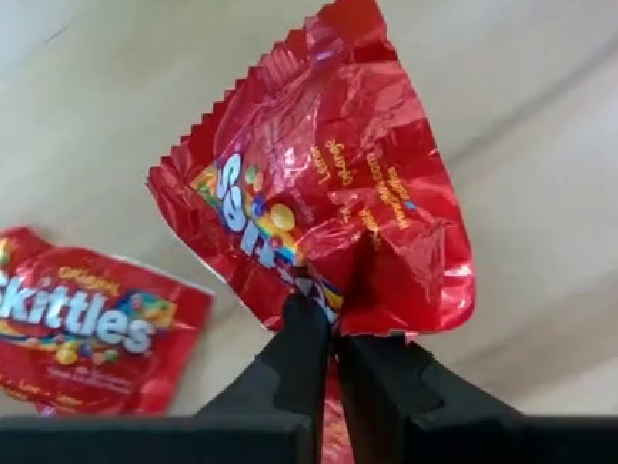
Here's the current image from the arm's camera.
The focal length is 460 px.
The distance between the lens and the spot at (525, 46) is 14.1 cm.
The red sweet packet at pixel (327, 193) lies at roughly 8.9 cm from the camera.
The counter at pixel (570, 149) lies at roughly 14.4 cm from the camera.
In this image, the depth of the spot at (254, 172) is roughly 9.9 cm.
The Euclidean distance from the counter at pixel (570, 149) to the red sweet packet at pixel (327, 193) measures 9.5 cm.
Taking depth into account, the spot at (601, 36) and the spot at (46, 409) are 20.7 cm apart.
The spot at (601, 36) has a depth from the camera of 14.0 cm.
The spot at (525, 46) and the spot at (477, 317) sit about 8.4 cm from each other.
